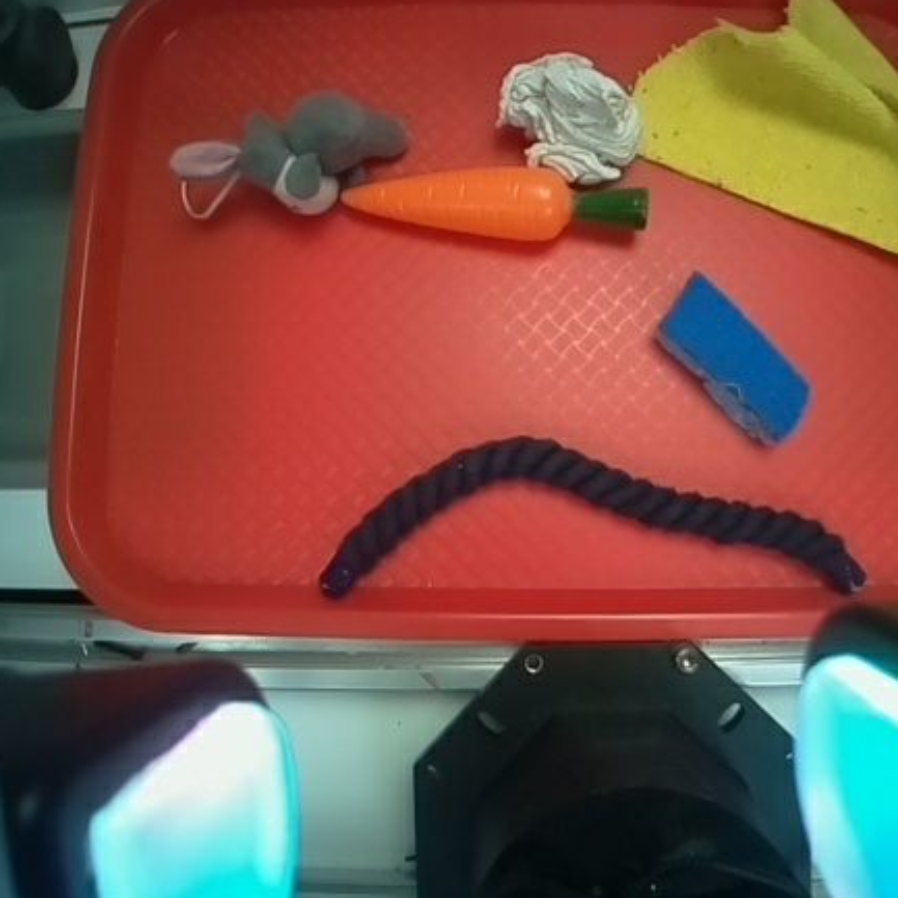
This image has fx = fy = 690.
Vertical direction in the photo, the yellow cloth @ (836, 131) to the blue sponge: down.
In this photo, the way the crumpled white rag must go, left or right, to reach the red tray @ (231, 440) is left.
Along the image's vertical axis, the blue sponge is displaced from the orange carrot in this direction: down.
